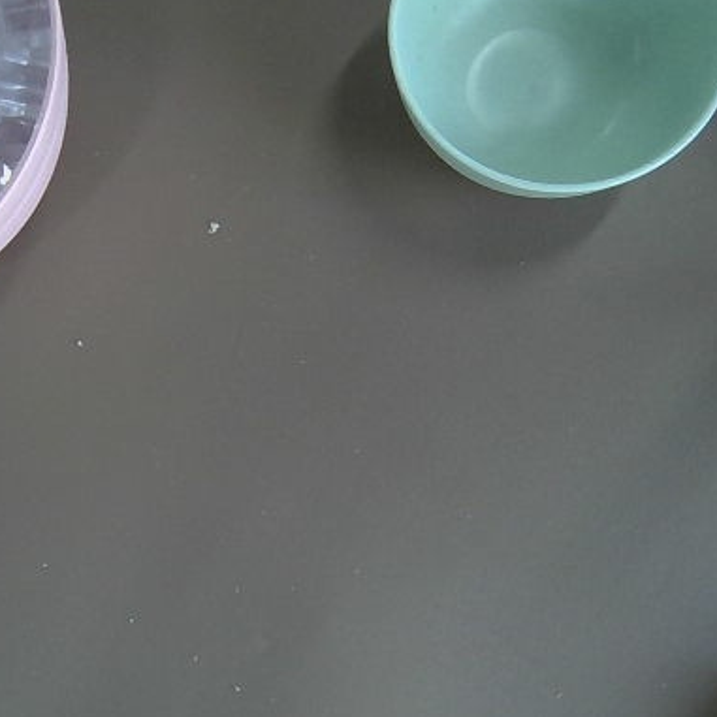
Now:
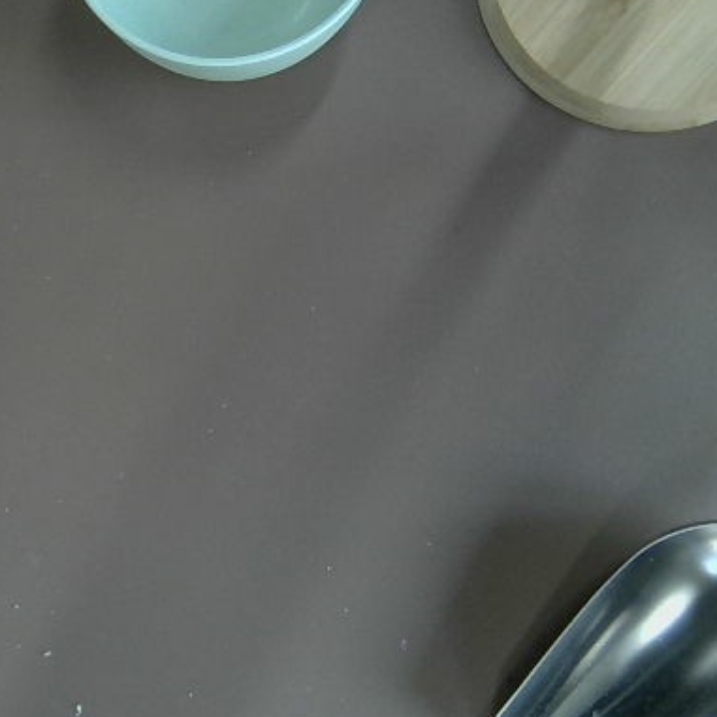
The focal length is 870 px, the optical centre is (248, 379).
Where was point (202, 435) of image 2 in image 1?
[444, 542]
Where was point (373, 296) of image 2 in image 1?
[635, 425]
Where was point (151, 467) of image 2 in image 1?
[389, 567]
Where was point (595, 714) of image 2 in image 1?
out of view
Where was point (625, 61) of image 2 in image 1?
out of view
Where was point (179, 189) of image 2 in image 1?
[447, 289]
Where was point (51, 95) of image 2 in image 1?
[325, 175]
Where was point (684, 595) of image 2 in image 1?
out of view
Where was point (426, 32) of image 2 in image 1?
[716, 164]
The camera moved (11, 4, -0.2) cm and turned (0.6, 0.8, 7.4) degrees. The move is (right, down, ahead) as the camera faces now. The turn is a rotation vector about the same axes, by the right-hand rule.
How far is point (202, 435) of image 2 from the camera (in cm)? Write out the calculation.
Same point in image 1: (444, 542)
Lens distortion: small
Without the rotation = (444, 542) rotated by (-0.6, -0.8, -7.4) degrees = (452, 525)
Disparity in x = 452 - 202 = 250 px
Pixels from centre = 452 - 248 = 204 px
Depth = (focal length · move right - pixels from centre · move ahead) / disparity = (870 · 11 - 204 · (-0.2)) / 250 = (9570 - (-40.8)) / 250 = 9610.8 / 250 = 38.4 cm
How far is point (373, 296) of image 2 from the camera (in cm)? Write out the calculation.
Same point in image 1: (635, 425)
Lens distortion: small
Without the rotation = (635, 425) rotated by (-0.6, -0.8, -7.4) degrees = (624, 385)
Disparity in x = 624 - 373 = 251 px
Pixels from centre = 624 - 248 = 376 px
Depth = (focal length · move right - pixels from centre · move ahead) / disparity = (870 · 11 - 376 · (-0.2)) / 251 = (9570 - (-75.2)) / 251 = 9645.2 / 251 = 38.4 cm
